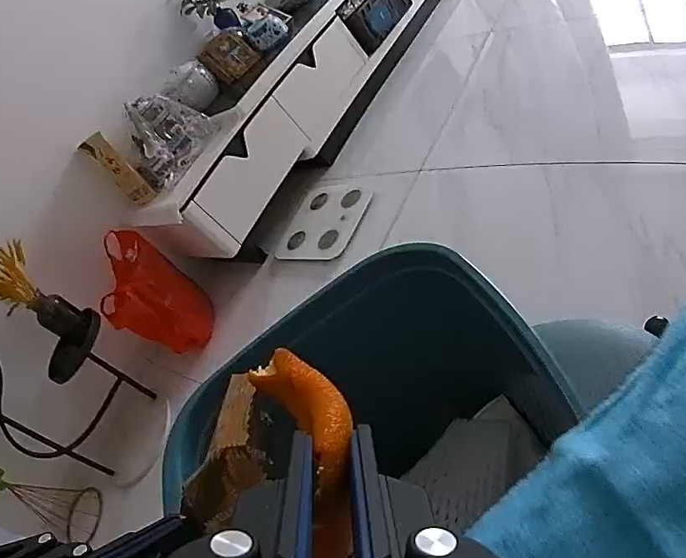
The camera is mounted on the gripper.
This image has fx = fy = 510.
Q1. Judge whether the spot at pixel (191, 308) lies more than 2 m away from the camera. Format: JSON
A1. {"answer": false}

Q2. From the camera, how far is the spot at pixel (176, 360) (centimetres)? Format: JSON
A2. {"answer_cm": 159}

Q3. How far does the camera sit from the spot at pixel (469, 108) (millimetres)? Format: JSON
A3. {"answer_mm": 1538}

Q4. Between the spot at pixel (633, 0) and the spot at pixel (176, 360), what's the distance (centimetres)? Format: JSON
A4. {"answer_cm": 206}

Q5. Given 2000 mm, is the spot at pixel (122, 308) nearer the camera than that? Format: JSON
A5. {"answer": true}

